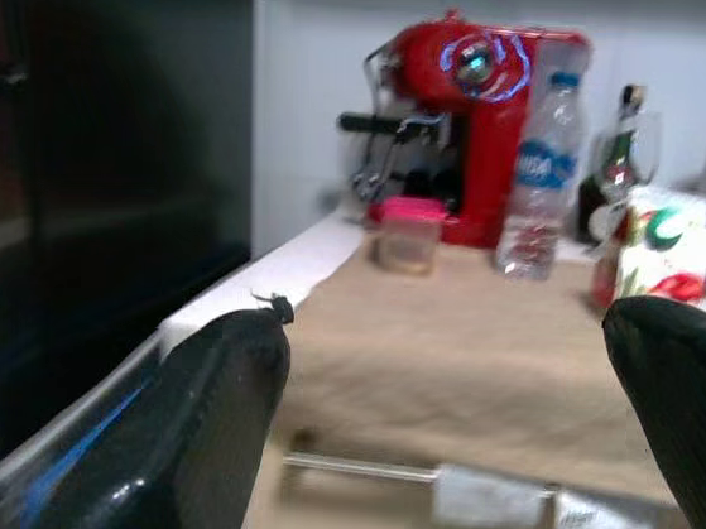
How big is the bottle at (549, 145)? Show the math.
True size: about 19.8 cm
Endpoints: (521, 276), (565, 73)
Size in the image = sqrt((565 - 521)^2 + (276 - 73)^2) = 208 px
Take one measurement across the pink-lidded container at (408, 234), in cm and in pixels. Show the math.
True size: about 5.7 cm
Endpoints: (381, 232), (438, 238)
Size in the image = sqrt((438 - 381)^2 + (238 - 232)^2) = 57 px
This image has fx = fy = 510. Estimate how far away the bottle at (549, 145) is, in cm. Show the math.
Distance from the camera = focal length * true size / size in the image = 510 * 19.8 / 208 = 48.5 cm
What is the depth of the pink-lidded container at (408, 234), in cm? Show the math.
Distance from the camera = focal length * true size / size in the image = 510 * 5.7 / 57 = 51.0 cm
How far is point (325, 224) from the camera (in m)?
0.762
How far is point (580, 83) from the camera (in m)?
0.483
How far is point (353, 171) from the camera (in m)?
0.833
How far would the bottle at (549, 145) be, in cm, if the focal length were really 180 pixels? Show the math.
Distance from the camera = focal length * true size / size in the image = 180 * 19.8 / 208 = 17.1 cm
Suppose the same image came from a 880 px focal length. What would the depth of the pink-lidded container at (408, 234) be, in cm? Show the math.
Distance from the camera = focal length * true size / size in the image = 880 * 5.7 / 57 = 88.0 cm
